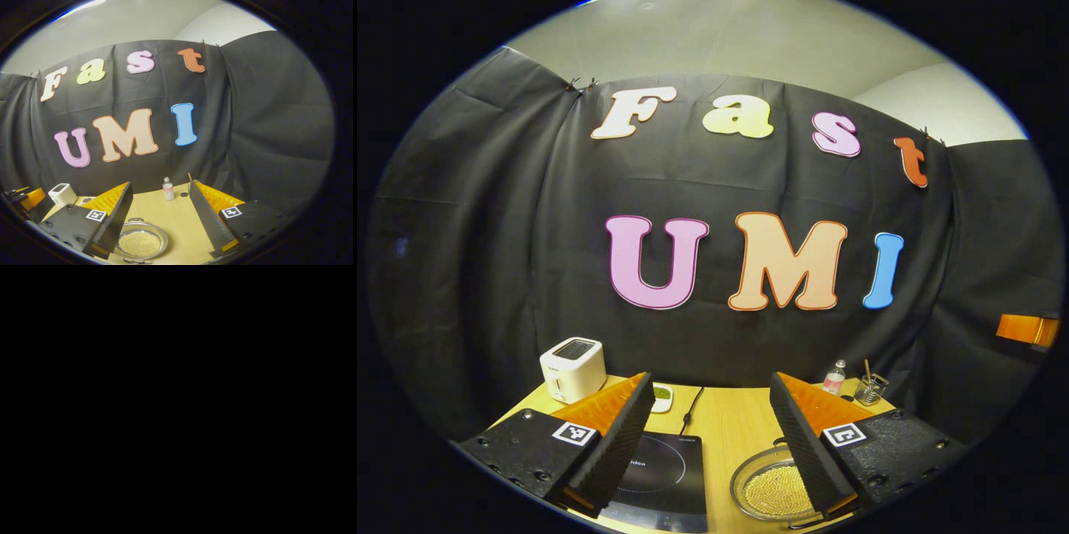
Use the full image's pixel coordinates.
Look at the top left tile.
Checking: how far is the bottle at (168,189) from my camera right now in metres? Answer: 0.612 m
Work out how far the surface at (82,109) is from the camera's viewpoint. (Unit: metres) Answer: 0.541 m
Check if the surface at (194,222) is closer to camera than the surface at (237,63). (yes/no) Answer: yes
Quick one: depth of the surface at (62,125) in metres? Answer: 0.492 m
